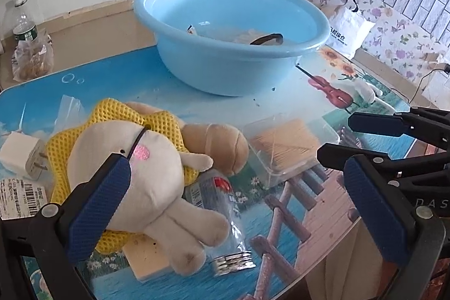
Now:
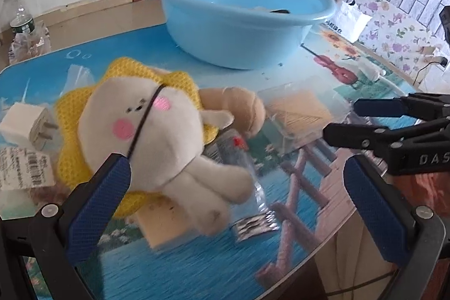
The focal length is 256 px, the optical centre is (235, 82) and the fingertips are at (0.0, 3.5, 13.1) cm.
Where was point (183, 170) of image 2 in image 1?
[163, 213]
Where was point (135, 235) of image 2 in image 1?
[123, 264]
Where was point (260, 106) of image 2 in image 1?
[243, 144]
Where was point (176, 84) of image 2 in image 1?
[159, 125]
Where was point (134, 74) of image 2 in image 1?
[118, 116]
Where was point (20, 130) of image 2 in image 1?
[17, 160]
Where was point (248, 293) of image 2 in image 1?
out of view
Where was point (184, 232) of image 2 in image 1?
[166, 266]
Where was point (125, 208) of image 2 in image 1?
[110, 246]
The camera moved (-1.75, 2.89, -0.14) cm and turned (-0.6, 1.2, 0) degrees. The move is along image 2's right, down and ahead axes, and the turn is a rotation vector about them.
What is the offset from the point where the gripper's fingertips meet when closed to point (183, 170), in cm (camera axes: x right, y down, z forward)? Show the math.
Same point in image 1: (163, 213)
Lens distortion: too large to triangulate
Estimated depth ≈ 14.3 cm
Right of the camera ≈ -3.1 cm
Down from the camera ≈ 5.2 cm
Offset = (right, down, depth) - fingertips = (-3.1, 5.2, 14.3) - (0.0, 3.5, 13.1) = (-3.1, 1.7, 1.2) cm
Between the fingers? no
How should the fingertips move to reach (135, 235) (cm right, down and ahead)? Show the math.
Same point in image 1: (123, 264)
Lens distortion: too large to triangulate
Estimated depth ≈ 14.4 cm
Right of the camera ≈ -7.0 cm
Down from the camera ≈ 10.6 cm
Offset = (right, down, depth) - fingertips = (-7.0, 10.6, 14.4) - (0.0, 3.5, 13.1) = (-7.0, 7.1, 1.3) cm
Between the fingers? no
